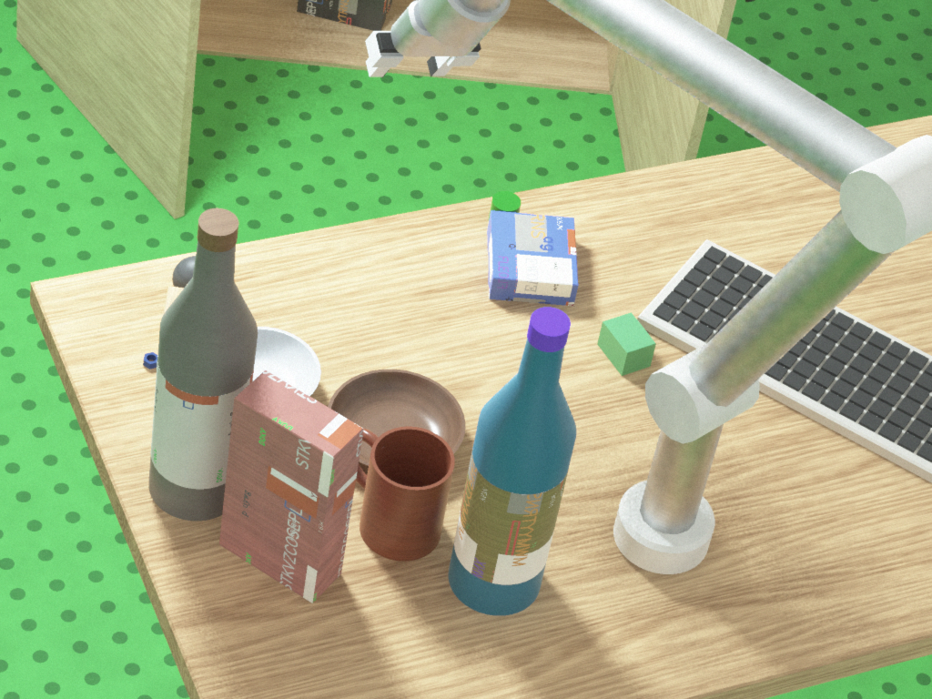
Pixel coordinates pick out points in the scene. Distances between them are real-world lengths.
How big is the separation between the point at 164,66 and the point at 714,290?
1.120 m

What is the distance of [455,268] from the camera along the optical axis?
247.3cm

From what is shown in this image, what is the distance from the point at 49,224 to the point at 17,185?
0.269ft

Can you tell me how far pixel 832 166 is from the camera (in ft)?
6.198

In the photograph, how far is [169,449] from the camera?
85.69 inches

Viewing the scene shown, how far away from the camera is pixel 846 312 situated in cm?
248.0

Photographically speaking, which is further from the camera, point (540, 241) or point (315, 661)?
point (540, 241)

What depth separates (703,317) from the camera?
96.33 inches

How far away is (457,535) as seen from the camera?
2.180 meters

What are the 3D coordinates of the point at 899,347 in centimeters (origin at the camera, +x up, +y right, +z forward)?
(0.2, 38.9, 245.3)

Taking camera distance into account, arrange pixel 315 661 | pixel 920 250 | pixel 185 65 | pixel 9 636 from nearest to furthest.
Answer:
pixel 315 661, pixel 920 250, pixel 9 636, pixel 185 65

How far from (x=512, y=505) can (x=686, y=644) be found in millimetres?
211

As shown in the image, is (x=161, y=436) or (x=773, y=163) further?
(x=773, y=163)

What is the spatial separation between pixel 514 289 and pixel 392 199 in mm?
1164

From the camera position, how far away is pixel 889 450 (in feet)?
7.772

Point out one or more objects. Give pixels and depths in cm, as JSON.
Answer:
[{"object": "block", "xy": [626, 343], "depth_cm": 239.3}, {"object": "box", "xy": [531, 258], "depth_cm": 245.5}]

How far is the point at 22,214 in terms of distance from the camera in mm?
3480

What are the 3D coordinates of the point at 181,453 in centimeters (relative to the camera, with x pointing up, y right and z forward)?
(-8.3, -22.6, 217.3)
